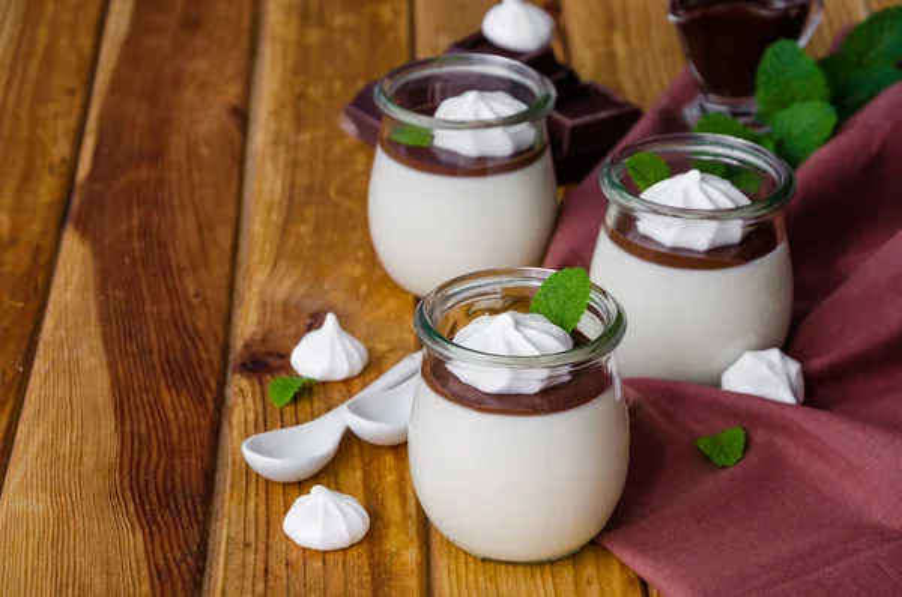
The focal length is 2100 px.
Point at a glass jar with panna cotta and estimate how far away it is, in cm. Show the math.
Location: (516, 418)
Edge pixels: (501, 271), (531, 560)
Span in the image = √((531 − 501)² + (560 − 271)²) = 291 px
Physical span ≈ 8.9 cm
Depth = focal length × physical span / span in the image = 2100 × 8.9 / 291 = 64.2 cm
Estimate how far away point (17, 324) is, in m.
0.78
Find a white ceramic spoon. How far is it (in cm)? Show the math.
Location: (331, 429)
Edge pixels: (256, 471), (418, 370)
Span in the image = √((418 − 256)² + (471 − 370)²) = 191 px
Physical span ≈ 6.4 cm
Depth = focal length × physical span / span in the image = 2100 × 6.4 / 191 = 70.4 cm
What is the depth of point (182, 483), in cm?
69.3
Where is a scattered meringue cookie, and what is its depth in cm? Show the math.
Location: (510, 345)
Edge pixels: (448, 364), (572, 339)
Span in the image = √((572 − 448)² + (364 − 339)²) = 126 px
Physical span ≈ 3.8 cm
Depth = focal length × physical span / span in the image = 2100 × 3.8 / 126 = 63.3 cm
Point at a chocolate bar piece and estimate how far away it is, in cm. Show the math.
Location: (590, 122)
Edge pixels: (552, 145), (626, 101)
Span in the image = √((626 − 552)² + (145 − 101)²) = 86 px
Physical span ≈ 3.5 cm
Depth = focal length × physical span / span in the image = 2100 × 3.5 / 86 = 85.5 cm
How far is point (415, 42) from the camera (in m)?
1.01
